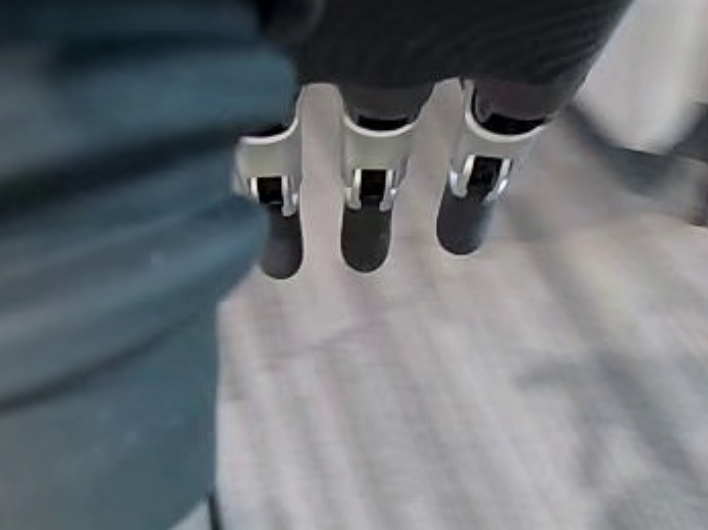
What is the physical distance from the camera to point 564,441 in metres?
0.584

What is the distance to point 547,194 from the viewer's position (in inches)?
27.33

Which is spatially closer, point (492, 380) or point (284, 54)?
point (284, 54)

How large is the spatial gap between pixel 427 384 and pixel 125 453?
612 millimetres

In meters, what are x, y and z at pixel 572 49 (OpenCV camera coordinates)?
(0.028, -0.027, 0.081)

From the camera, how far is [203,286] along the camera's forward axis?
61 millimetres

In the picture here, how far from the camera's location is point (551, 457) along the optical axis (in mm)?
582

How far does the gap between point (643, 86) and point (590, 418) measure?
0.301 m

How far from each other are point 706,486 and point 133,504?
59.1 centimetres

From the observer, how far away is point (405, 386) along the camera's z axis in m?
0.662

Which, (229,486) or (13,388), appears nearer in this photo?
(13,388)

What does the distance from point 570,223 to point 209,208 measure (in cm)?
65.8

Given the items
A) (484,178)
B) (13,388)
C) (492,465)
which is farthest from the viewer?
(492,465)

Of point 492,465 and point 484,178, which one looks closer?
point 484,178

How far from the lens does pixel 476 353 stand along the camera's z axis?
649mm

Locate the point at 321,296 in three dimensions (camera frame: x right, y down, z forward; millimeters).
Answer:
(-41, 39, 747)

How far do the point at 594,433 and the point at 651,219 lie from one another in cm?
22.7

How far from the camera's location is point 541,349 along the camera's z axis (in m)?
0.627

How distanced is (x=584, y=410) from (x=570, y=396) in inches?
0.72

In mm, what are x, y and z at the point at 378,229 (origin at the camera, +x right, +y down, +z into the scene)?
(7, -10, 174)

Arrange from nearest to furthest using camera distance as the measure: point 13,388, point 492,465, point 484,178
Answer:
1. point 13,388
2. point 484,178
3. point 492,465

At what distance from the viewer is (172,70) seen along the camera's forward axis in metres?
0.053

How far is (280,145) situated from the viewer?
0.137 m
